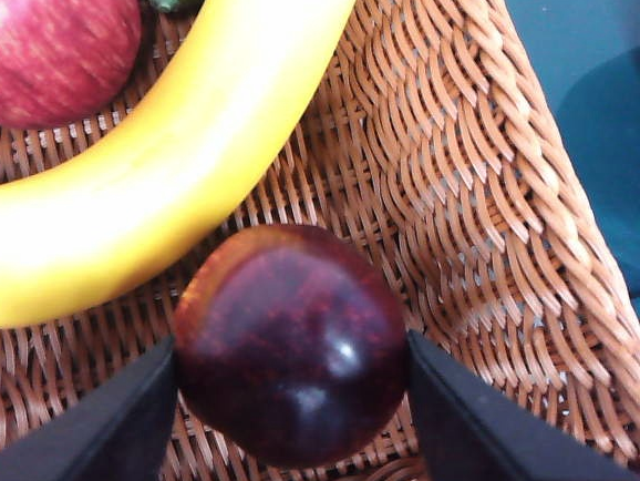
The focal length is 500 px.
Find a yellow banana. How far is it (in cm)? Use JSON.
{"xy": [153, 182], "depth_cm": 13.6}
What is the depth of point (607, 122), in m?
0.196
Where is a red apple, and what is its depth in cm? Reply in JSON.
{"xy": [37, 37], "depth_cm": 12.9}
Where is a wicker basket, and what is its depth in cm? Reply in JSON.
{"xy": [462, 182], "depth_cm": 14.9}
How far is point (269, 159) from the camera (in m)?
0.151
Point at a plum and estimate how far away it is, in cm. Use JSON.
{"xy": [292, 343], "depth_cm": 10.0}
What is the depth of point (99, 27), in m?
0.140
